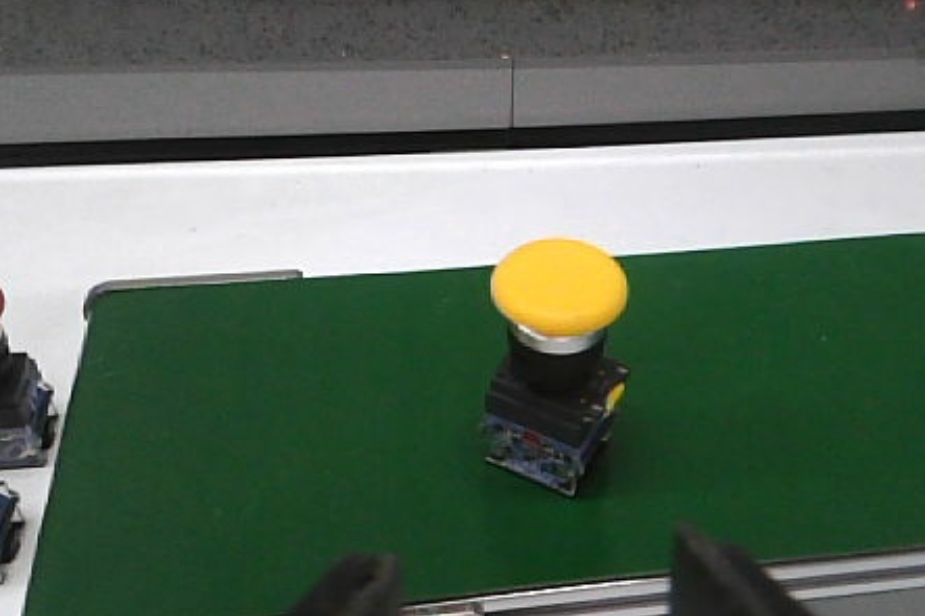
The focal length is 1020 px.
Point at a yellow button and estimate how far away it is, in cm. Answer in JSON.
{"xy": [556, 287], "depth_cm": 27.9}
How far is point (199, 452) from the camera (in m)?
0.33
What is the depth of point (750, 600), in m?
0.10
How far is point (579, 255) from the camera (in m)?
0.29
